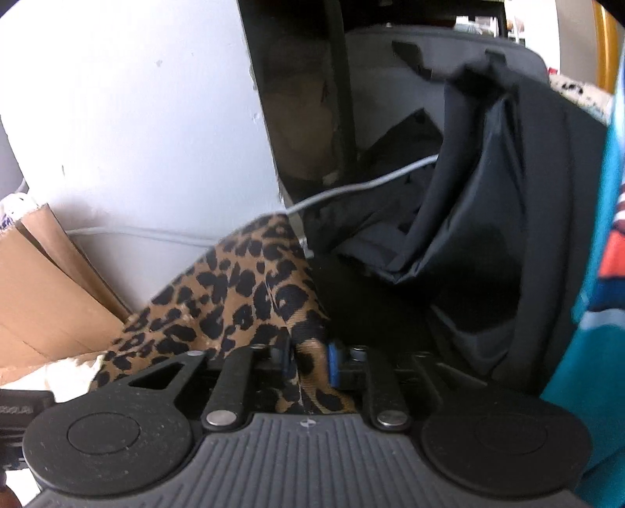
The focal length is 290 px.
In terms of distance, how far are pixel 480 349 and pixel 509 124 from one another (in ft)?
0.491

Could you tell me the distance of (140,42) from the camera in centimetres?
14.5

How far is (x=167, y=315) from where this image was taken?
195 millimetres

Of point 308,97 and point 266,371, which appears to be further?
point 308,97

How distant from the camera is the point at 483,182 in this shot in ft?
0.400

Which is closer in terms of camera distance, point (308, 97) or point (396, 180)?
point (396, 180)

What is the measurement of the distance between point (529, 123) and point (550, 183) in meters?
0.022

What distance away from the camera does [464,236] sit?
0.143 metres

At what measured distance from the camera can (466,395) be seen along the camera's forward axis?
0.059 m

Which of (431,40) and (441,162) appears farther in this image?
(431,40)

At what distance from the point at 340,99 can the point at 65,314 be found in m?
0.430

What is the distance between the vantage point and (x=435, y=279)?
172 millimetres

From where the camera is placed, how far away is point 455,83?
10.2 centimetres

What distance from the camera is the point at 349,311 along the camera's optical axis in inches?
8.71

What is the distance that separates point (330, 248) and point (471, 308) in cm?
14.2

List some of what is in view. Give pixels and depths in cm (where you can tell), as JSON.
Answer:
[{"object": "black jacket", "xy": [488, 235], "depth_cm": 13.7}, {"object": "grey case", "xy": [391, 78], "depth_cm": 35.0}, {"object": "white cable", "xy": [350, 187]}]

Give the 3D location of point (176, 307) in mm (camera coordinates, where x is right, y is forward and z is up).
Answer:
(-98, 198, -32)

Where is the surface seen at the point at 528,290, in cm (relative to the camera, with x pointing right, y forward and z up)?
(8.2, 8.6, -1.0)
